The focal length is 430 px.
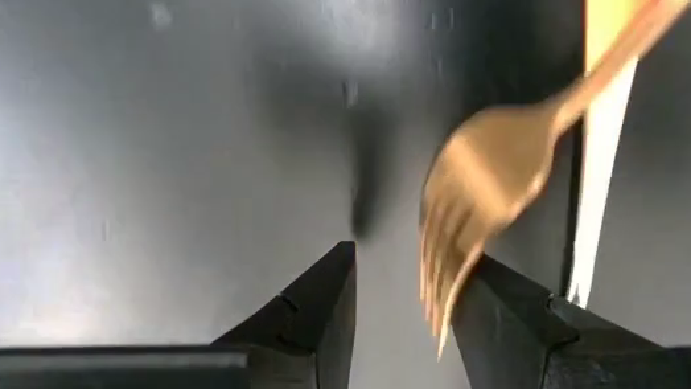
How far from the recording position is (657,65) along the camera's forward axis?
8.3 centimetres

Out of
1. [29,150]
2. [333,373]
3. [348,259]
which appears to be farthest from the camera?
[29,150]

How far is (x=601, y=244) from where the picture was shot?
105mm

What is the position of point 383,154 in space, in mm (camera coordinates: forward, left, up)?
(106, -10, 10)

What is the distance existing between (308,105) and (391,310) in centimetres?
6.7

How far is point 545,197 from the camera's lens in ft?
0.33

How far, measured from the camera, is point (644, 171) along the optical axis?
94 millimetres

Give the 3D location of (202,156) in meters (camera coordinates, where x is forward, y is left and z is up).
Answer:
(0.118, 0.039, 0.010)

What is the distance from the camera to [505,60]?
89mm

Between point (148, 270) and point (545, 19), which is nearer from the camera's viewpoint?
point (545, 19)

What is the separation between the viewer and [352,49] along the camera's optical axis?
0.312 ft

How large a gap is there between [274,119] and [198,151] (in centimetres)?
2.5

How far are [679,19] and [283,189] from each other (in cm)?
9.6

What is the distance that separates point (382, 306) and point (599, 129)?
0.253 ft

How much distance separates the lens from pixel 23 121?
4.96 inches

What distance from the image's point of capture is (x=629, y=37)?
78 mm

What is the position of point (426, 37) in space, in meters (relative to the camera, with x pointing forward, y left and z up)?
(0.090, -0.017, 0.034)

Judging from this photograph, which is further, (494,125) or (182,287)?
(182,287)

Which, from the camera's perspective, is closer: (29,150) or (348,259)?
(348,259)

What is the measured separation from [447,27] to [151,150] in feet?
0.28

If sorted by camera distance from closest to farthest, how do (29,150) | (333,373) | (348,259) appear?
(333,373) < (348,259) < (29,150)

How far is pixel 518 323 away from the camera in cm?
6.6
